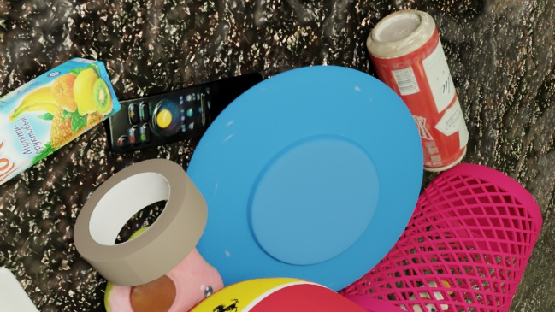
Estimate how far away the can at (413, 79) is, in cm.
79.4
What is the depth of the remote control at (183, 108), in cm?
61.5
